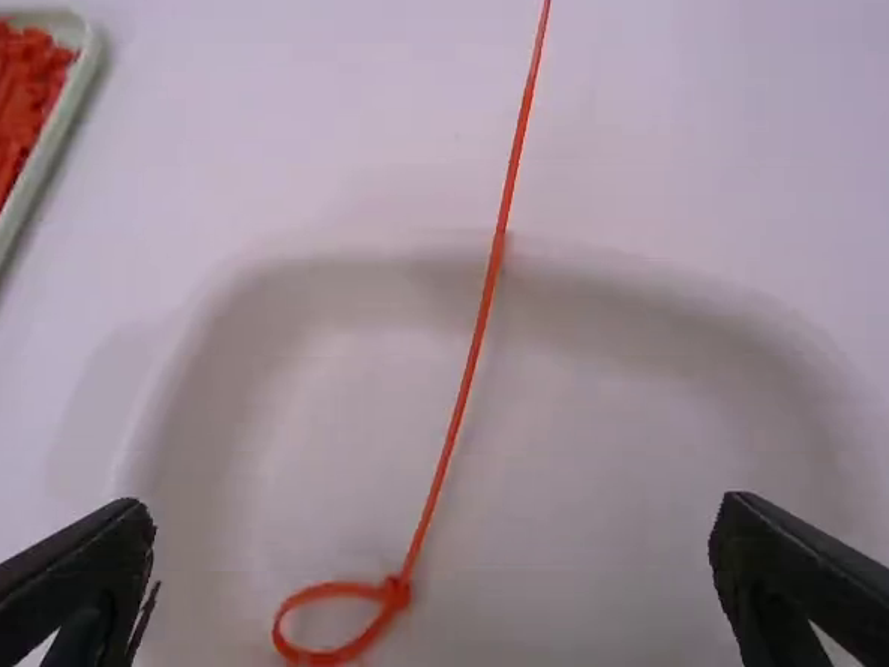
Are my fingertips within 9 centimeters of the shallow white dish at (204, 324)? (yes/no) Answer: no
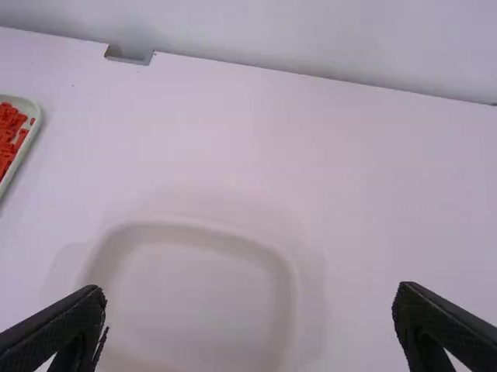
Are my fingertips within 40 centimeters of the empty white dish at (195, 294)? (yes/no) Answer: yes
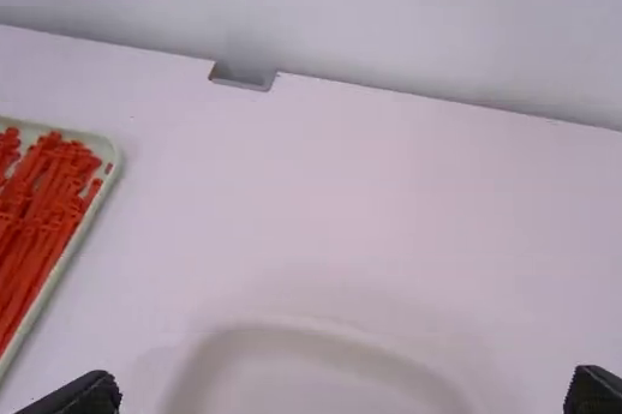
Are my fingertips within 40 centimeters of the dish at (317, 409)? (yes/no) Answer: yes
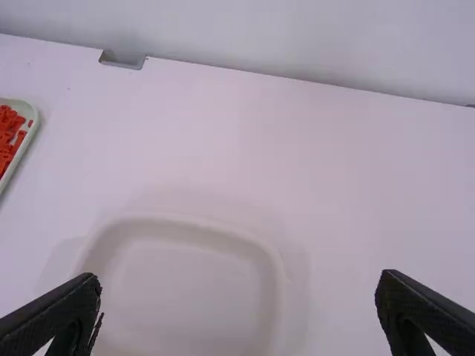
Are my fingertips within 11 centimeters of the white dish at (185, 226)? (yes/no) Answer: no
